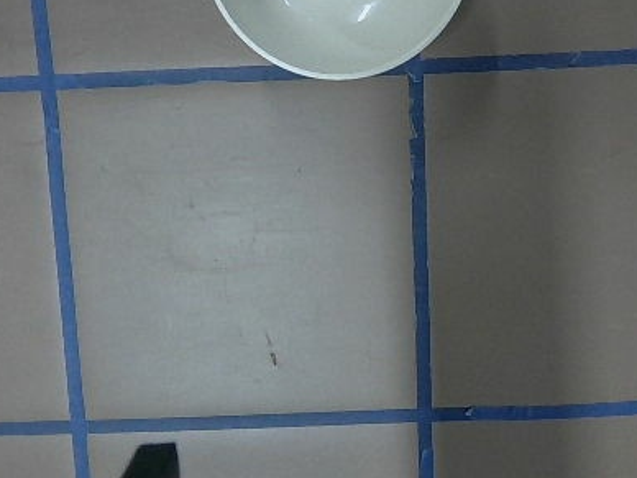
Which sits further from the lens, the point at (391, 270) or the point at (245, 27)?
the point at (391, 270)
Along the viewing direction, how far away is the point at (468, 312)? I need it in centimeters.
about 51.7 centimetres
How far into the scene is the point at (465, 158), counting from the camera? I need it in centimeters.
about 49.6 centimetres
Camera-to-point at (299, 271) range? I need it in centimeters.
about 51.7 centimetres
